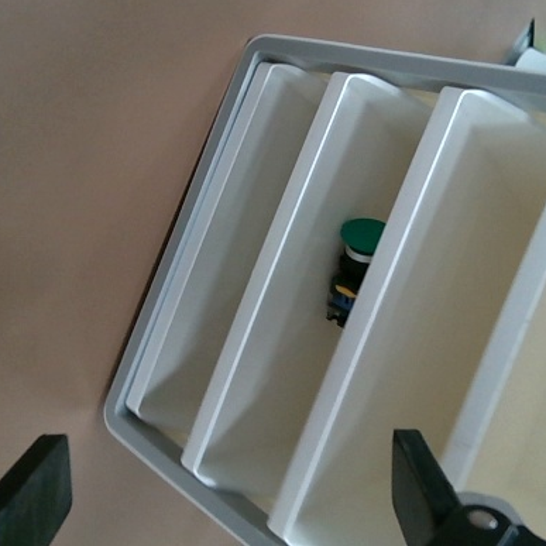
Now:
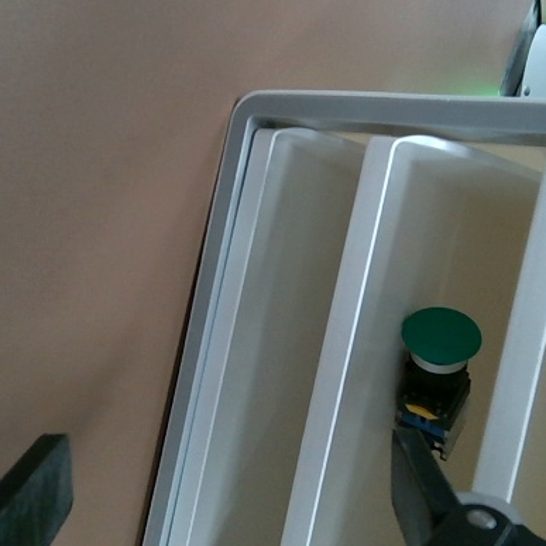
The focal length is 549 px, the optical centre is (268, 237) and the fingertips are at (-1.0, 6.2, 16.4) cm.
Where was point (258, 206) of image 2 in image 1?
[250, 119]
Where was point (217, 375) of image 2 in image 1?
[198, 240]
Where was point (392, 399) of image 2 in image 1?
[327, 284]
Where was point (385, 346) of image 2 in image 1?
[326, 239]
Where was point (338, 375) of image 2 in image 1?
[277, 245]
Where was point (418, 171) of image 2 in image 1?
[370, 110]
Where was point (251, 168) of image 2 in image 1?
[250, 90]
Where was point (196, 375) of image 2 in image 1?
[183, 238]
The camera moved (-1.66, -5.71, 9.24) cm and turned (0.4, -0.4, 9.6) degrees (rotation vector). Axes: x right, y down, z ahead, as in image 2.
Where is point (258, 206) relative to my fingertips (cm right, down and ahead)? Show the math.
Same point in image 1: (250, 119)
Lens distortion: small
Corrected for the turn = (250, 119) rotated by (-0.4, 0.4, -9.6) degrees = (235, 127)
Parallax in y = 127 - 206 = -79 px
Pixels from centre = 127 - 237 = -110 px
Depth = (focal length * move down - pixels from centre * move ahead) / parallax = (549 * (-5.71) - (-110) * 9.24) / (-79) = (-3134.79 - (-1016.4)) / (-79) = -2118.39 / (-79) = 26.8 cm
Right of the camera = (x - centre x) * depth / focal length = (258 - 268) * 26.8 / 549 = -0.5 cm
Down from the camera = (y - centre y) * depth / focal length = (206 - 237) * 26.8 / 549 = -1.5 cm
From the fingertips = (right, down, depth) - fingertips = (-0.5, -1.5, 26.8) - (-1.0, 6.2, 16.4) = (0.5, -7.7, 10.4) cm
Between the fingers? no
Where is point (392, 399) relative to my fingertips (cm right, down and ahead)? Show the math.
Same point in image 1: (327, 284)
Lens distortion: small
Corrected for the turn = (327, 284) rotated by (-0.4, 0.4, -9.6) degrees = (338, 277)
Parallax in y = 277 - 399 = -122 px
Pixels from centre = 277 - 237 = 40 px
Depth = (focal length * move down - pixels from centre * move ahead) / parallax = (549 * (-5.71) - 40 * 9.24) / (-122) = (-3134.79 - 369.6) / (-122) = -3504.39 / (-122) = 28.7 cm
Right of the camera = (x - centre x) * depth / focal length = (392 - 268) * 28.7 / 549 = 6.5 cm
Down from the camera = (y - centre y) * depth / focal length = (399 - 237) * 28.7 / 549 = 8.5 cm
From the fingertips = (right, down, depth) - fingertips = (6.5, 8.5, 28.7) - (-1.0, 6.2, 16.4) = (7.5, 2.3, 12.3) cm
Between the fingers? no
